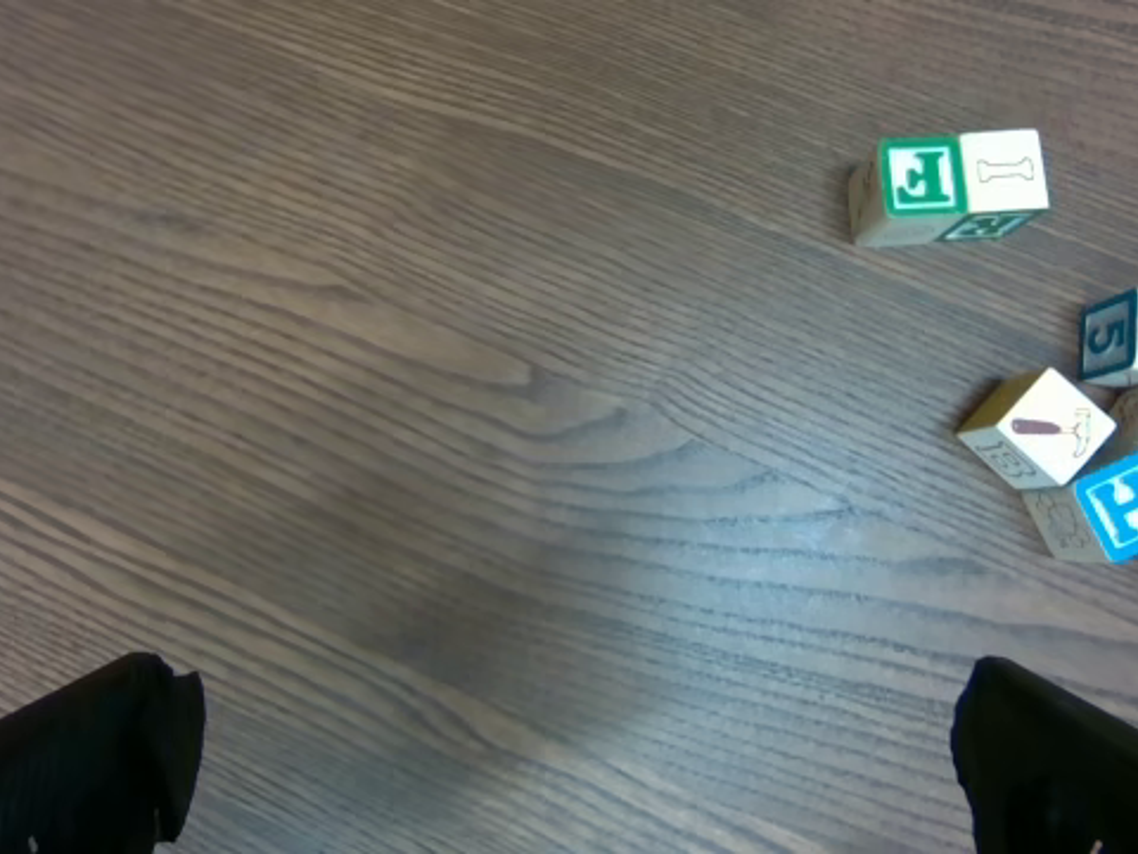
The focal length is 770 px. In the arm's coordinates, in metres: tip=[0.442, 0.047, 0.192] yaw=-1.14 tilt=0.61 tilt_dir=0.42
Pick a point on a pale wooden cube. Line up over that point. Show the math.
Pale wooden cube: at (1037, 428)
Spot straight below the gripper: (541, 601)
Gap right in the picture ~ 0.172 m
Gap up in the picture ~ 0.062 m
Picture right, in the arm's axes = (cos(yaw), sin(yaw)) = (cos(-1.14), sin(-1.14)) = (0.418, -0.909)
Picture up, in the arm's axes = (-sin(yaw), cos(yaw)) = (0.909, 0.418)
Move = gap right * picture right + gap up * picture up = 0.172 * (0.418, -0.909) + 0.062 * (0.909, 0.418) = (0.128, -0.130) m
New position = tip + move = (0.442, 0.047) + (0.128, -0.130) = (0.570, -0.083) m
Length of the move = sqrt(0.128**2 + (-0.130)**2) = 0.182 m
Already lined up (within 0.02 m)? 0.182 >= 0.02, so no
